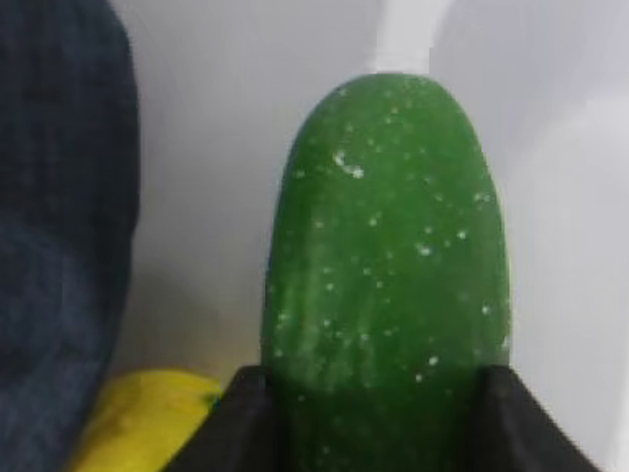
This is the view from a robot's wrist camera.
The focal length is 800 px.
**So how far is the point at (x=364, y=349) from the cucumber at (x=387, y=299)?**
0.3 in

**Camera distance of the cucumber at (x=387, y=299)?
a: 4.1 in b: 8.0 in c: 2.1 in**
a

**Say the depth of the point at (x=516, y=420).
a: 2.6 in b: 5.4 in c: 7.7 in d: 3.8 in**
d

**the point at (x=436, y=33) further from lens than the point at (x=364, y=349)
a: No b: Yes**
b

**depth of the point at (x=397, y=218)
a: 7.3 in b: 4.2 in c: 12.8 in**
b

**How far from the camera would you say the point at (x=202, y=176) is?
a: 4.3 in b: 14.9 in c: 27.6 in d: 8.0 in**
d

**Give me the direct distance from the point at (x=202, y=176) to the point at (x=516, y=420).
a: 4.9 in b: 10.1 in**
a

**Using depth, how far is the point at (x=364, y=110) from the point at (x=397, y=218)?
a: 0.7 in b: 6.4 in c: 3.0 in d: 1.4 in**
a

